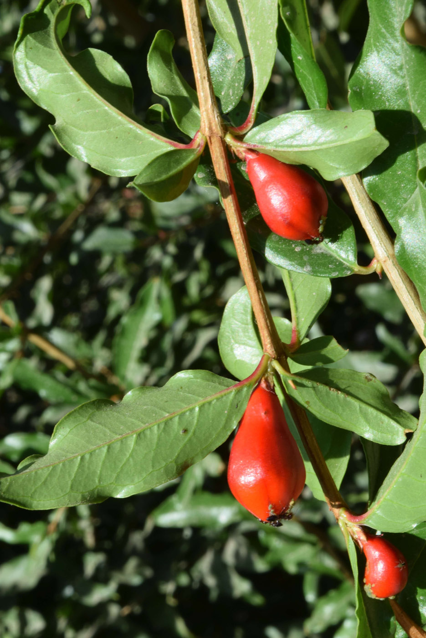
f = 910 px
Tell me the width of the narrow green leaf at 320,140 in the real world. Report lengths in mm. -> 15 millimeters
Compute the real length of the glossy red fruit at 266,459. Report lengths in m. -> 0.032 meters
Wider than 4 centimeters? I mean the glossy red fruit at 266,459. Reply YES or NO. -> NO
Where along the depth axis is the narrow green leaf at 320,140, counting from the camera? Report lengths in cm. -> 19.9 centimeters
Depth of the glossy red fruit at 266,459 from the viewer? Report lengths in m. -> 0.203 meters
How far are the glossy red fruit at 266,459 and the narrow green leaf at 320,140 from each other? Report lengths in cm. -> 7.1 centimeters
